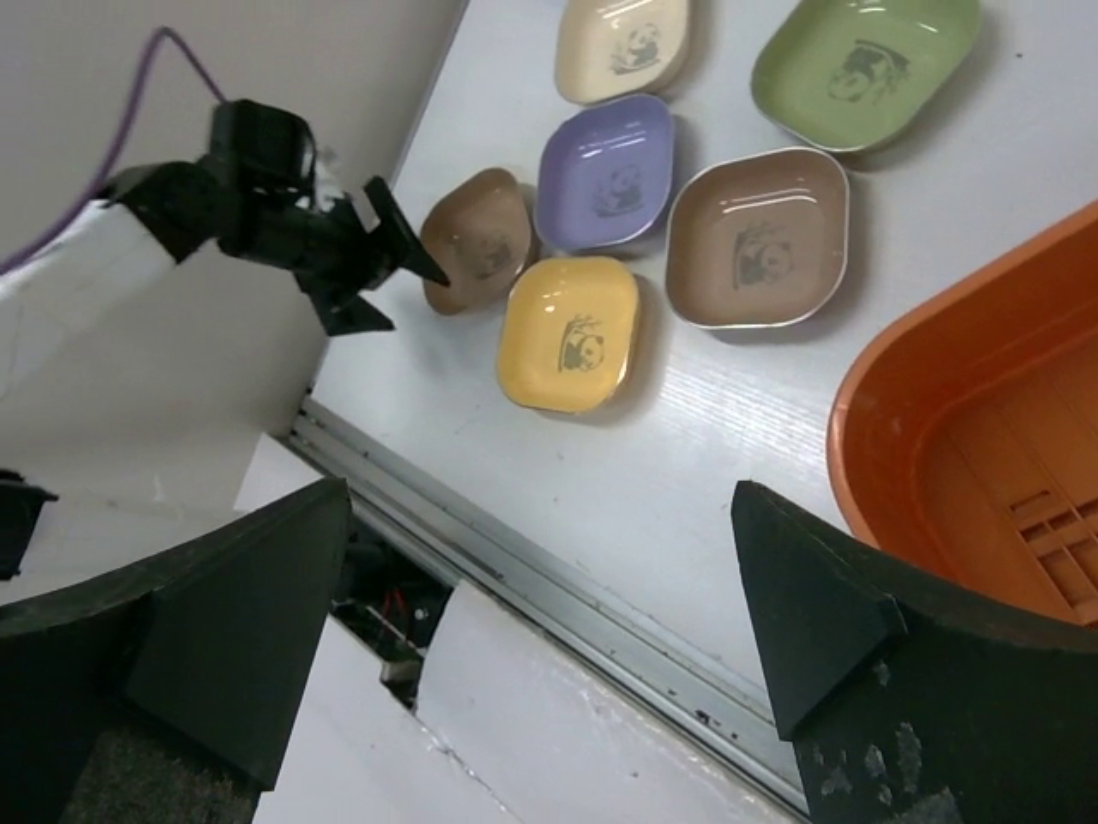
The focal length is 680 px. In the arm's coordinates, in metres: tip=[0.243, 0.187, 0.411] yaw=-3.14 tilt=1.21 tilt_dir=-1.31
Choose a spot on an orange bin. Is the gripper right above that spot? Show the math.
Orange bin: pixel (963, 442)
Where the gripper would land: (878, 557)
Offset right in the picture ~ 0.062 m
Offset up in the picture ~ 0.070 m
Picture right, in the arm's axes = (cos(yaw), sin(yaw)) = (cos(-3.14), sin(-3.14)) = (-1.000, -0.002)
Picture up, in the arm's axes = (-sin(yaw), cos(yaw)) = (0.002, -1.000)
Move = offset right * picture right + offset up * picture up = 0.062 * (-1.000, -0.002) + 0.070 * (0.002, -1.000) = (-0.062, -0.070) m
Goal = tip + move = (0.243, 0.187) + (-0.062, -0.070) = (0.181, 0.117) m
Length of the move = sqrt((-0.062)**2 + (-0.070)**2) = 0.094 m
Lined up (within 0.02 m)? 0.094 >= 0.02, so no
